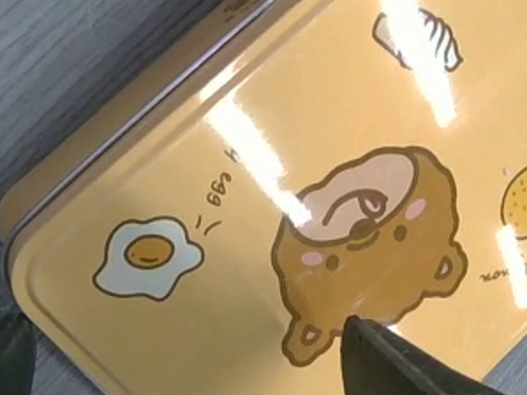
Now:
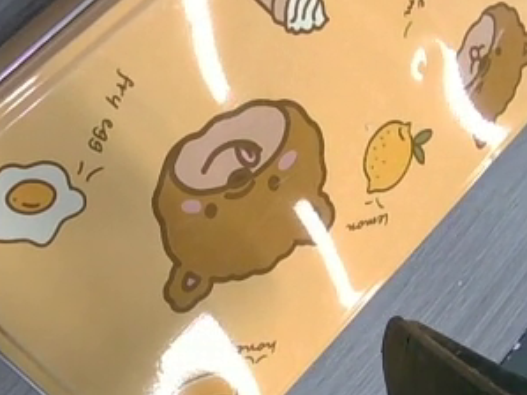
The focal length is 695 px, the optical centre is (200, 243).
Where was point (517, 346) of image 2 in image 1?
out of view
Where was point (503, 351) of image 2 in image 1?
out of view
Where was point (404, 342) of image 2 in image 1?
on the gripper
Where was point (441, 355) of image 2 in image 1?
on the gripper
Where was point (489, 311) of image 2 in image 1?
out of view
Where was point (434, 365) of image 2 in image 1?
on the gripper
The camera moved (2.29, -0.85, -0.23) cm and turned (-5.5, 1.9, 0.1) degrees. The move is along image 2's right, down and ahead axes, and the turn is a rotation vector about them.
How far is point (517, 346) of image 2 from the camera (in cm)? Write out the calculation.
Same point in image 1: out of view, so can't triangulate
Estimated depth ≈ 33.9 cm
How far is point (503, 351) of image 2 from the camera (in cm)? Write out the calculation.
Same point in image 1: out of view, so can't triangulate
Estimated depth ≈ 33.5 cm
